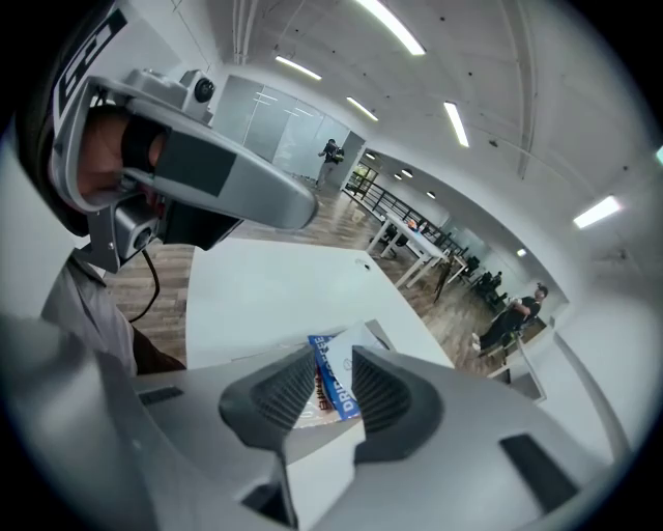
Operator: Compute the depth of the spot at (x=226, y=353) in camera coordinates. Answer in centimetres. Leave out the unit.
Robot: 17.9
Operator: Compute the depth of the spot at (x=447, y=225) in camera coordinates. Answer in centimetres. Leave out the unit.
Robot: 436.0
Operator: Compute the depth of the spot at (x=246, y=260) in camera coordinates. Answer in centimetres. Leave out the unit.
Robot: 31.7
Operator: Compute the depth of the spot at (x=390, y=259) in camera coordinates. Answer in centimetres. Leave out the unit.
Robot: 283.3
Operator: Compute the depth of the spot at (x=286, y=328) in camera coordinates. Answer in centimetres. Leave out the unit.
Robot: 25.5
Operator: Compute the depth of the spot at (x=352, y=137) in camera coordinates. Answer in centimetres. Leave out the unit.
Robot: 445.6
